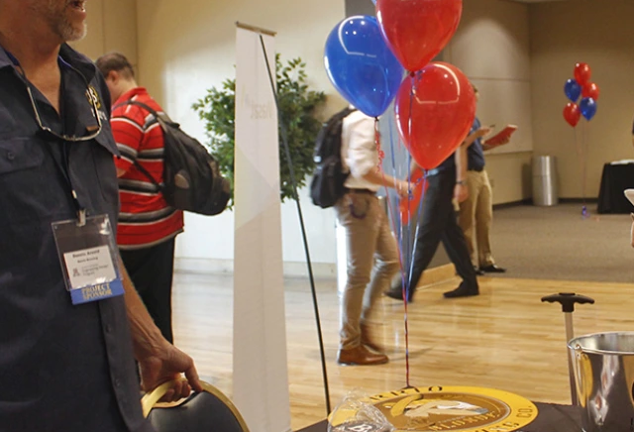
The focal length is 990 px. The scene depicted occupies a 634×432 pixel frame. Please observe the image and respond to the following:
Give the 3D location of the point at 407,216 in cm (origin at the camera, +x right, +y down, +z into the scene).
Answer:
(46, 0, 503)

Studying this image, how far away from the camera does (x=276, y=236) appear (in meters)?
3.59

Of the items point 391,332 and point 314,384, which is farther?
point 391,332

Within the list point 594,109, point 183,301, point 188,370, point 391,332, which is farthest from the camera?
point 594,109

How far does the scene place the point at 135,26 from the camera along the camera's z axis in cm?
987

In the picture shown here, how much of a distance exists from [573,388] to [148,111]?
8.10 feet

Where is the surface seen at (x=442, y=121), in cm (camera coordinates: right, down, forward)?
(54, -40, 420)

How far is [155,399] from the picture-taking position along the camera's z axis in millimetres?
2090

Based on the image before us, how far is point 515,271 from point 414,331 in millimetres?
2583

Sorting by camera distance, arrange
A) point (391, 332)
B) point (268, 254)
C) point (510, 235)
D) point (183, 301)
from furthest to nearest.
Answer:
point (510, 235) → point (183, 301) → point (391, 332) → point (268, 254)

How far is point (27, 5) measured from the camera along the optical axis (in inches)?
64.3

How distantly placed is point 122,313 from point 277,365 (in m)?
2.02

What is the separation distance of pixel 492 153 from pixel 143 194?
38.8 ft

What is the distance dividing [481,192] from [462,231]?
2.99 ft

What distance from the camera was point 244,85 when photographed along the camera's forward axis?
3.47 meters

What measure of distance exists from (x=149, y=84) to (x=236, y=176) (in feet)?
21.5

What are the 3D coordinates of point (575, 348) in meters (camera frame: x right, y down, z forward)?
(0.47, 0.24, 1.77)

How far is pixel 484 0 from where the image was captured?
15030mm

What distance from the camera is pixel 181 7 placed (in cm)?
951

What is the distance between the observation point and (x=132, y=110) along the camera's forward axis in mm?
3956

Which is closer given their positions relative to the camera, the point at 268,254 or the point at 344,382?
the point at 268,254

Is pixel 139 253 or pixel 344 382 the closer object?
pixel 139 253

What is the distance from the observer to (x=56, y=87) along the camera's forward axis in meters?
1.72
